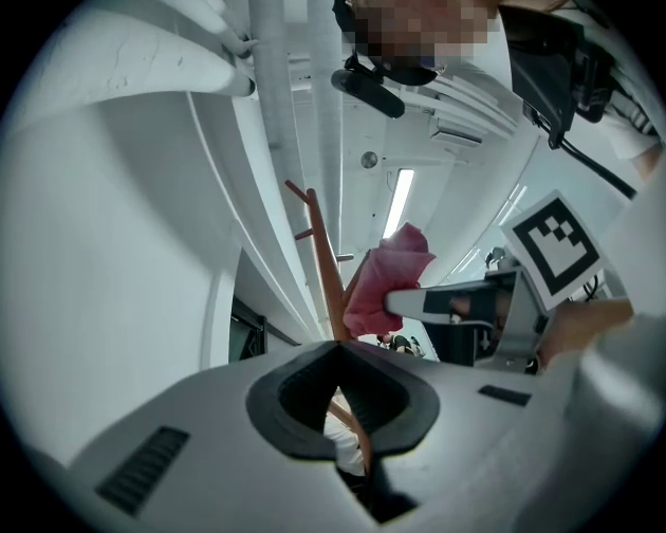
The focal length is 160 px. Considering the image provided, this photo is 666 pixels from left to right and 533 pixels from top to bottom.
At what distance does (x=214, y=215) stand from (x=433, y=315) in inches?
27.79

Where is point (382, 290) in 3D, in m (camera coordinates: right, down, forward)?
(0.053, 0.026, 0.168)

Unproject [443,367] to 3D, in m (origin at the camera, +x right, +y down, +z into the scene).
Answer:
(0.054, 0.050, 0.061)

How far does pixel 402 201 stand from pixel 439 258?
2.063m

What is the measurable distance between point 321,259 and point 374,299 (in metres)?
0.147

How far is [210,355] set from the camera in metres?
0.339

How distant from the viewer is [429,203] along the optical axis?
2.500 m

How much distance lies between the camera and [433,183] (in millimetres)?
2168

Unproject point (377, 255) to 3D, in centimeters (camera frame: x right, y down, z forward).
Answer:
(4.8, -1.2, 16.6)

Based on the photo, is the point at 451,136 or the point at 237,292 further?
the point at 451,136

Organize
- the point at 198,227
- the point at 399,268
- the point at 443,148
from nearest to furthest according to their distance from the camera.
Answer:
the point at 399,268, the point at 198,227, the point at 443,148

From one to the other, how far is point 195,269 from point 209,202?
0.267 m

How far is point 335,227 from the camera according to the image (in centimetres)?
95.9

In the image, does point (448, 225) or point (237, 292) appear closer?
point (237, 292)

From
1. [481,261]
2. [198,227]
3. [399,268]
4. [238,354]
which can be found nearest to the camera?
[399,268]

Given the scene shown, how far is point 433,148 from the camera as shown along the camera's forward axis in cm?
168.1

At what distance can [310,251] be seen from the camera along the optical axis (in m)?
1.078

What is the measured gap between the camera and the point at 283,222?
3.716 feet

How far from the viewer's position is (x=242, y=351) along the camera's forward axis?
1111mm

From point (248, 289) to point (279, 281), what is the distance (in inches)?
14.77

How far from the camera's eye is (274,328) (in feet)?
5.249

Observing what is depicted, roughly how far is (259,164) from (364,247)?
2.548 metres

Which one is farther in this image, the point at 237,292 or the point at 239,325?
the point at 239,325
